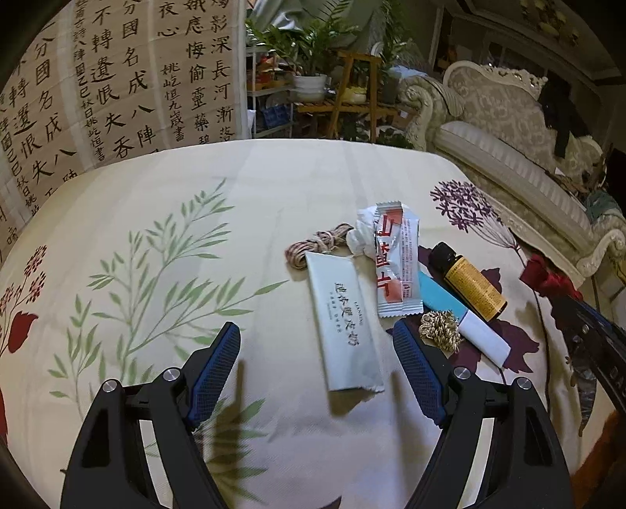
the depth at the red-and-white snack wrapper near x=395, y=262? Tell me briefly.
It's roughly 13.7 cm from the lens.
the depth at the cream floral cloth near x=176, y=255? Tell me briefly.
It's roughly 16.4 cm from the lens.
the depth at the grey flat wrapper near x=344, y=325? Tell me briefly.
It's roughly 12.5 cm from the lens.
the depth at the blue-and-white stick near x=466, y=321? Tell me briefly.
It's roughly 13.3 cm from the lens.
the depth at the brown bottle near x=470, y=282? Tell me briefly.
It's roughly 14.1 cm from the lens.
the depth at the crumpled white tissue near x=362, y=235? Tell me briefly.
It's roughly 15.8 cm from the lens.
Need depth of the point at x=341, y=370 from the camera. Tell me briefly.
It's 10.9 cm away.
